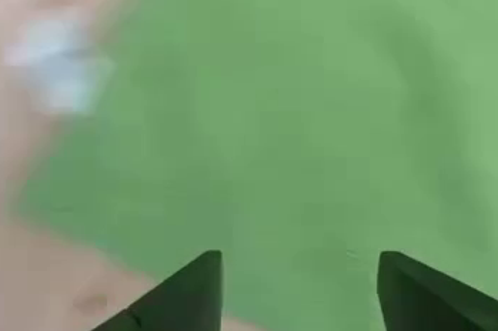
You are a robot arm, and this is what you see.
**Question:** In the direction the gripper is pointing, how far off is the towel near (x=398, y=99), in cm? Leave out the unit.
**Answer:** 8.3

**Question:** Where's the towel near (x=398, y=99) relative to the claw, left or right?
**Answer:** right

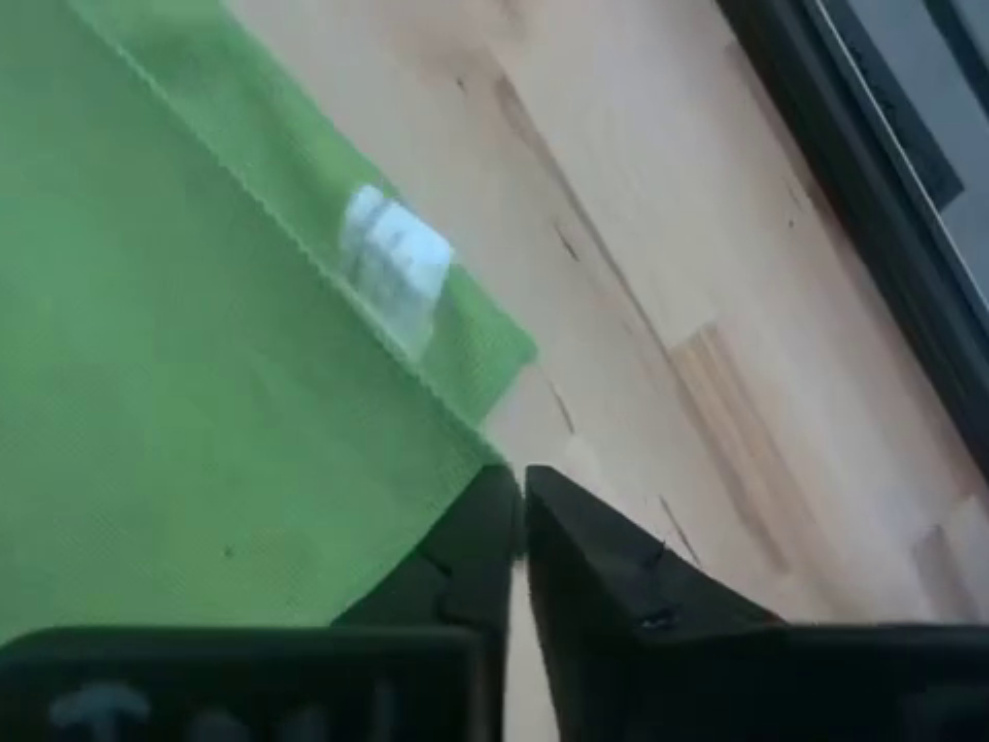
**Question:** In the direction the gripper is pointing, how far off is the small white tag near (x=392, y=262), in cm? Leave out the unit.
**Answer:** 11.7

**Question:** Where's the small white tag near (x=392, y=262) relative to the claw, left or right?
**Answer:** left

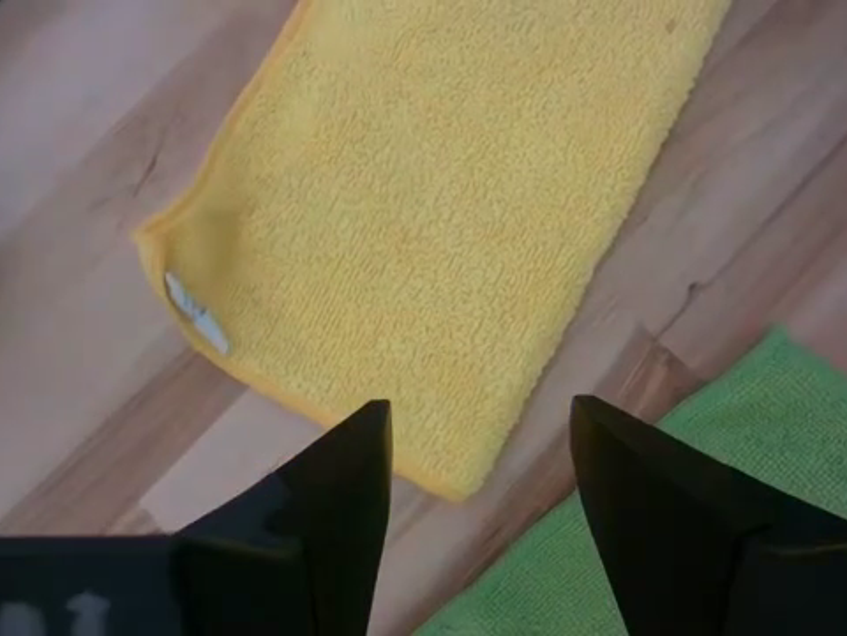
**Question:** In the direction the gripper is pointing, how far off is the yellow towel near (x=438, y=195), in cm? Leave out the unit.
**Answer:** 13.2

